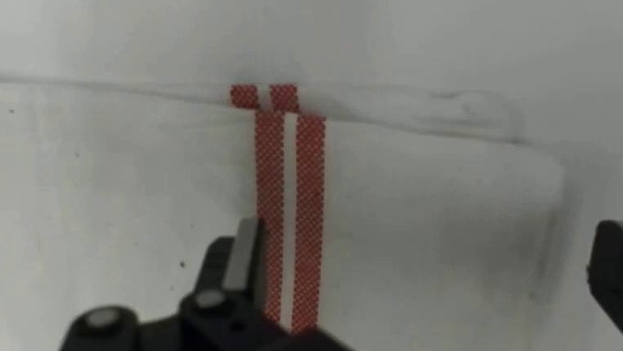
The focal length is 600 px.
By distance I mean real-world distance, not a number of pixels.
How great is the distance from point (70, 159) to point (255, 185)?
8.3cm

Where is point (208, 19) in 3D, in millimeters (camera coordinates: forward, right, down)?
(214, -37, -56)

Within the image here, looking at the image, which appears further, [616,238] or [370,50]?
[370,50]

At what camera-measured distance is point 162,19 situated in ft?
0.723

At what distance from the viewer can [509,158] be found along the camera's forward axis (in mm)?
195

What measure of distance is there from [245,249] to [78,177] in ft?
0.458

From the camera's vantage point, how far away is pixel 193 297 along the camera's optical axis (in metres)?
0.117

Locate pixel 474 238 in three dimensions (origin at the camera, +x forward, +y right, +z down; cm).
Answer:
(20.6, 5.6, 2.2)

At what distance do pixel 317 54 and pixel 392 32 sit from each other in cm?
2.7

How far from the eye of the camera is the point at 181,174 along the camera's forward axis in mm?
234

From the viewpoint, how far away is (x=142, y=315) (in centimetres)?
26.1

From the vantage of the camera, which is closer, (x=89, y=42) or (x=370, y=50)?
(x=370, y=50)

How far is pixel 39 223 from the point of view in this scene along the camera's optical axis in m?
0.266

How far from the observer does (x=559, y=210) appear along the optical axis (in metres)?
0.196

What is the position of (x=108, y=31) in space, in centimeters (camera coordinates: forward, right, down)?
(22.9, -7.8, -5.5)

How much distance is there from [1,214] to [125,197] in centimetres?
7.0

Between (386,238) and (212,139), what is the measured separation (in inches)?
2.95

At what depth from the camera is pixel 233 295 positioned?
0.390ft

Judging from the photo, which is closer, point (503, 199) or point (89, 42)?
point (503, 199)

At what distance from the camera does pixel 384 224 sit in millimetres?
215

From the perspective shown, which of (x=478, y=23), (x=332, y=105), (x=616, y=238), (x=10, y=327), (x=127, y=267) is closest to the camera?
(x=616, y=238)

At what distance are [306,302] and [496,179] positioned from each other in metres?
0.088

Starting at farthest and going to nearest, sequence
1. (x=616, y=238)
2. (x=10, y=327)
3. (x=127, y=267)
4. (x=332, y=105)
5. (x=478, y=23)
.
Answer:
(x=10, y=327), (x=127, y=267), (x=332, y=105), (x=478, y=23), (x=616, y=238)
